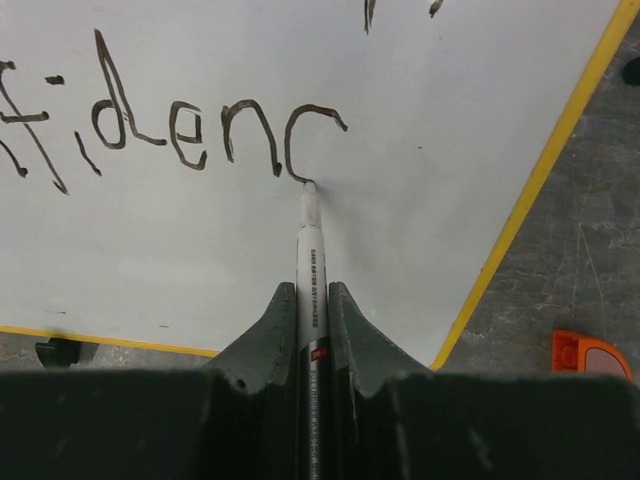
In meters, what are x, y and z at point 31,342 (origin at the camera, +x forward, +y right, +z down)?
(0.305, -0.205, 0.073)

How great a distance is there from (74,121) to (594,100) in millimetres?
341

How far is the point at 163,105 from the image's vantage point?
0.160 meters

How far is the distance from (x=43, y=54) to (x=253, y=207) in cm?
9.4

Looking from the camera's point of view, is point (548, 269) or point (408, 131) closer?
point (408, 131)

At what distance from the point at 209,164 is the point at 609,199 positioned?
29.6 centimetres

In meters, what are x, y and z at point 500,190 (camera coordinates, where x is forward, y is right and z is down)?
(0.174, 0.073, -0.020)

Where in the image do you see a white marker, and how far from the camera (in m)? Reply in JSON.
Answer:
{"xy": [310, 251], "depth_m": 0.147}

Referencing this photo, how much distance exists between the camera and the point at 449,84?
0.145 meters

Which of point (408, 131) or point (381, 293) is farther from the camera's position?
point (381, 293)

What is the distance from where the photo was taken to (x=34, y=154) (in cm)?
18.1

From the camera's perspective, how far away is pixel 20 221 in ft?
0.690

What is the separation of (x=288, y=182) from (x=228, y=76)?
4.9 cm

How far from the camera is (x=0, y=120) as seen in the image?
0.170 metres

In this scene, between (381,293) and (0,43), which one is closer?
(0,43)

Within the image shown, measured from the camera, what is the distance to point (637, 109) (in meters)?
0.320

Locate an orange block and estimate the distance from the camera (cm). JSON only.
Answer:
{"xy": [588, 354], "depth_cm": 28.6}

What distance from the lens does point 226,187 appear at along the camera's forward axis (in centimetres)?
18.5

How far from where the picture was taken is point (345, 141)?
0.165 metres
